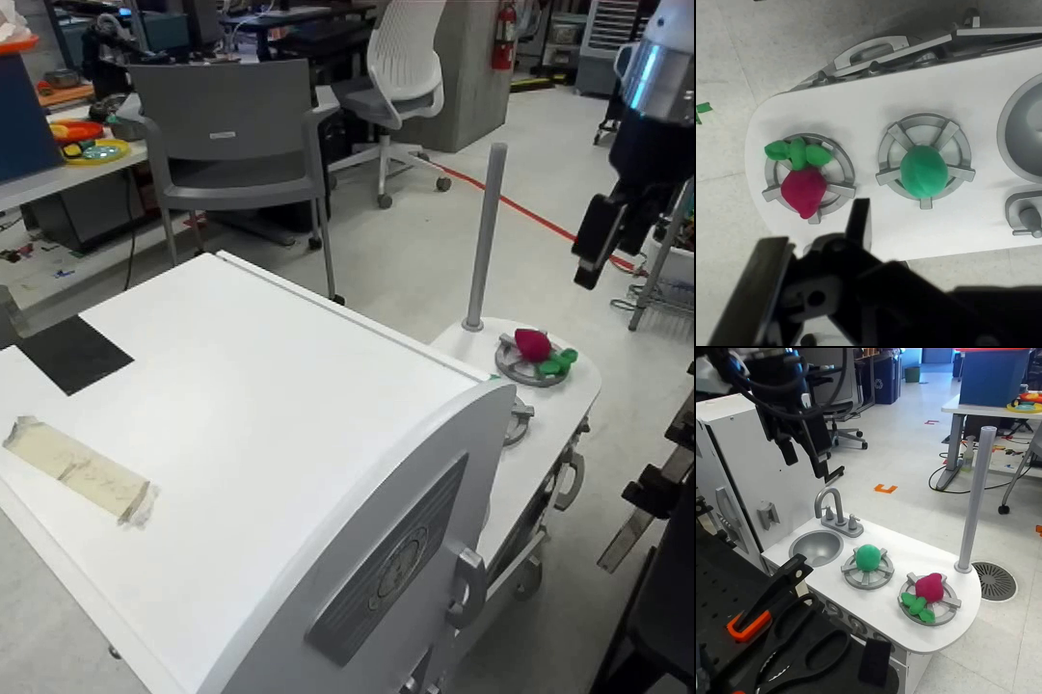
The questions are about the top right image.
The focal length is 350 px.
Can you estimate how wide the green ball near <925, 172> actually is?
0.063 m.
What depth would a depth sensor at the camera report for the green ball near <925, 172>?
0.440 m.
